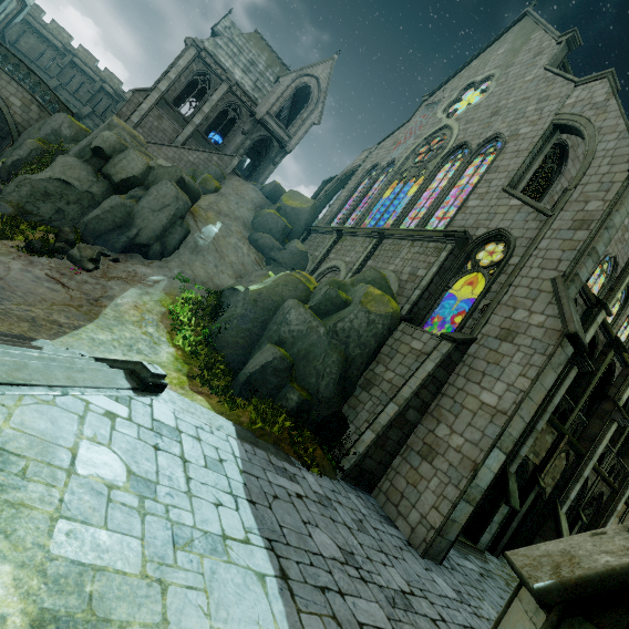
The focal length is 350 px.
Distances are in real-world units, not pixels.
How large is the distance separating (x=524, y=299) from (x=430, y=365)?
3899 mm

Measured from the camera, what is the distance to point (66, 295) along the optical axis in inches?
474

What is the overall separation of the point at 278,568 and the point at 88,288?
11.9 metres

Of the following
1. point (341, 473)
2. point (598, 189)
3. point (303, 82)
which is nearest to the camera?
point (341, 473)

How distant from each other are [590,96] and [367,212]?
12983 millimetres

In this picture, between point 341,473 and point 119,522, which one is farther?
point 341,473

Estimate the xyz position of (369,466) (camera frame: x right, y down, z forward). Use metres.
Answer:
(1.79, 4.93, 11.64)

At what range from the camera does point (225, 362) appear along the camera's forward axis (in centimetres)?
1392

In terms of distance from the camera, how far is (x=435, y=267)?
50.4 ft

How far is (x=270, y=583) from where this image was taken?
4.79 m

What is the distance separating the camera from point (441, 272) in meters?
15.3

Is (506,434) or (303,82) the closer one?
(506,434)

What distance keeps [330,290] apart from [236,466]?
324 inches

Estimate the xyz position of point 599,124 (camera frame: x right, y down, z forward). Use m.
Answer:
(11.41, -7.62, 13.87)

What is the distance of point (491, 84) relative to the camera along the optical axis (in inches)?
876

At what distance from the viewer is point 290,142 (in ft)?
108

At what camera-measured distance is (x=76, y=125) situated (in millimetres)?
22520

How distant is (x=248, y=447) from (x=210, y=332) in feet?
21.8

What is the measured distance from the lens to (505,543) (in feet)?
54.4

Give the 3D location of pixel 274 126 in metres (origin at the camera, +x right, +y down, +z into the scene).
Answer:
(-3.71, -17.29, 32.15)

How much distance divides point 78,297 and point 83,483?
10.1 m

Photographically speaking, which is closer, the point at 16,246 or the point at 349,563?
the point at 349,563

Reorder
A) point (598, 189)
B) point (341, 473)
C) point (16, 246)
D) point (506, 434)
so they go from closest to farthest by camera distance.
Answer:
1. point (506, 434)
2. point (341, 473)
3. point (598, 189)
4. point (16, 246)
